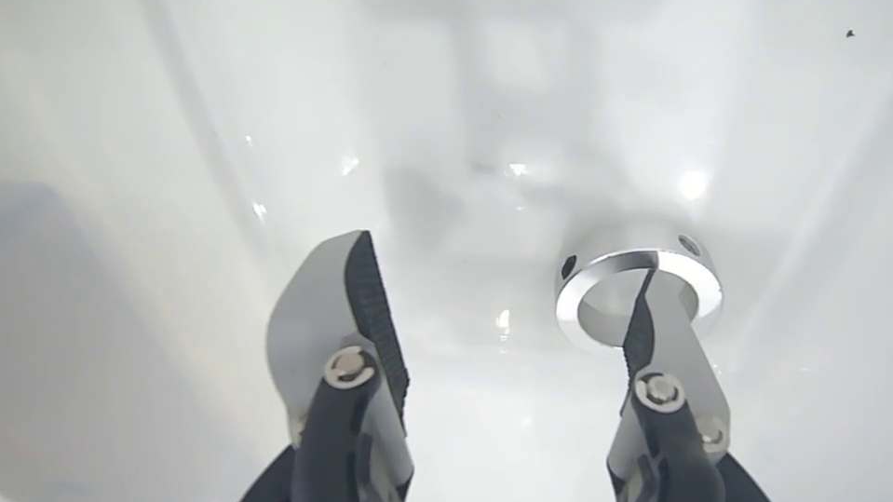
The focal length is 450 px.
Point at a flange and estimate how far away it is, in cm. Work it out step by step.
Location: (601, 274)
Endpoints: (555, 306), (709, 256)
Size in the image = √((709 − 555)² + (306 − 256)²) = 162 px
Physical size ≈ 4.7 cm
Distance = focal length × physical size / size in the image = 450 × 4.7 / 162 = 13.1 cm
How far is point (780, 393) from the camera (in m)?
0.182
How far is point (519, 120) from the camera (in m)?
0.114
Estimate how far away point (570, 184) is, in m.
0.126
